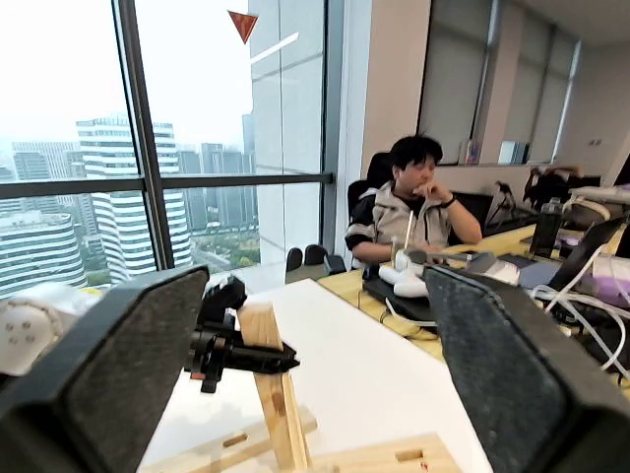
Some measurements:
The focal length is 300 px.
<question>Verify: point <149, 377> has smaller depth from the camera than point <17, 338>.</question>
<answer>Yes.</answer>
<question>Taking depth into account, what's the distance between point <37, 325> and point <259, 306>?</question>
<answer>0.172 meters.</answer>
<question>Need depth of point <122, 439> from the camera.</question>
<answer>0.062 meters.</answer>
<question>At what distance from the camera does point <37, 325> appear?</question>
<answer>0.231 meters.</answer>
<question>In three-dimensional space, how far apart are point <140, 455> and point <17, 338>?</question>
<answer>0.240 meters.</answer>
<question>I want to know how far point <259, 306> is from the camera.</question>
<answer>0.287 meters.</answer>
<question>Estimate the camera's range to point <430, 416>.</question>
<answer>0.453 meters.</answer>
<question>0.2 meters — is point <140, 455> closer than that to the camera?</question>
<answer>Yes.</answer>
